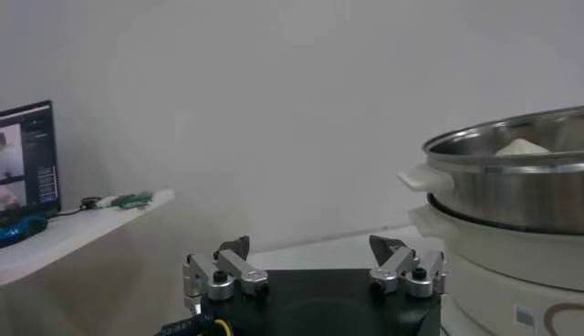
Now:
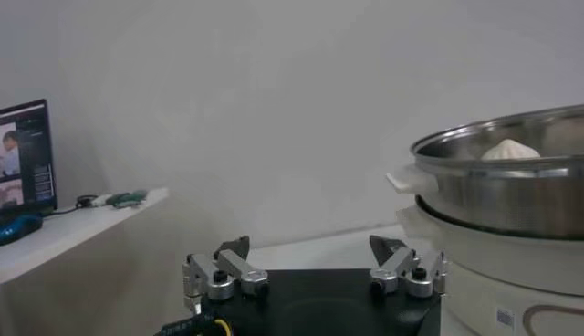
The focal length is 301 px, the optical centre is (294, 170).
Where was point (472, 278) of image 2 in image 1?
[488, 277]
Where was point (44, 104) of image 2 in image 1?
[49, 105]
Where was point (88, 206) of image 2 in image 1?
[92, 208]
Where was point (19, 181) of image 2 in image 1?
[22, 182]
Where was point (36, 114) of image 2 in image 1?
[41, 115]
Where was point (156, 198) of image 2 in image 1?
[162, 199]
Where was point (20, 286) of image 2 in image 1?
[22, 289]
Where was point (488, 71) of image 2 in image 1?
[495, 71]
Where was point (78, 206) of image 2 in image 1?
[82, 208]
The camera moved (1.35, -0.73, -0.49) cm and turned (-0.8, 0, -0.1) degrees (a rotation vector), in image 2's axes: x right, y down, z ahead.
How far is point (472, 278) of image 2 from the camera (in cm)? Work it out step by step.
Same point in image 1: (488, 277)
Lens distortion: small
Without the rotation = (488, 277) rotated by (0.8, 0, 0.1) degrees = (487, 273)
Disparity in x = 487 - 472 = 15 px
Pixels from centre = 487 - 294 = 193 px
Depth = (focal length × move right - pixels from centre × move ahead) / disparity = (301 × 1.35 - 193 × (-0.49)) / 15 = (406.35 - (-94.57)) / 15 = 500.92 / 15 = 33.4 cm
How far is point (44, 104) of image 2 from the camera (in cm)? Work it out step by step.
Same point in image 1: (49, 105)
Lens distortion: small
Without the rotation = (49, 105) rotated by (0.8, 0, 0.1) degrees = (48, 100)
Disparity in x = 48 - 44 = 4 px, too small to triangulate
Depth ≈ 66.0 cm
